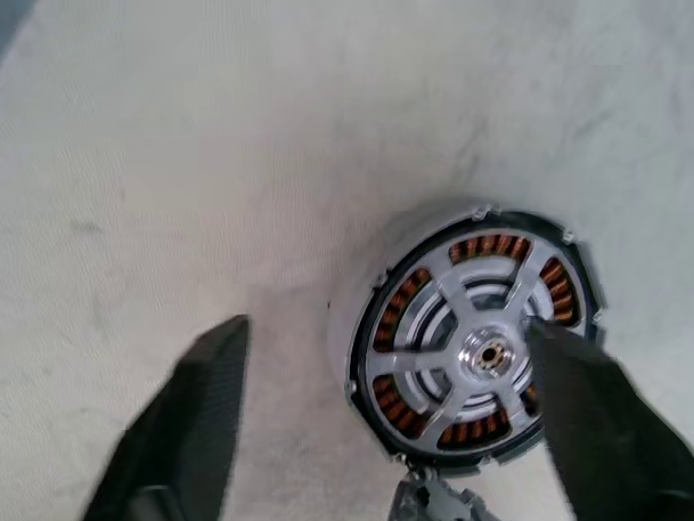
Query: Would you say point 5,369 sits under 20cm away from the camera? Reply YES or NO.
Result: YES.
Query: What margin of depth does point 637,88 have over point 597,379? Round it.
Result: Depth difference is 10cm.
Query: Distance of point 285,343 from the lens? Round it.
Result: Approximately 15cm.
Query: Tell me how far into the scene point 194,185 sits, measured from the camera. Round it.
Result: Somewhere near 13cm.
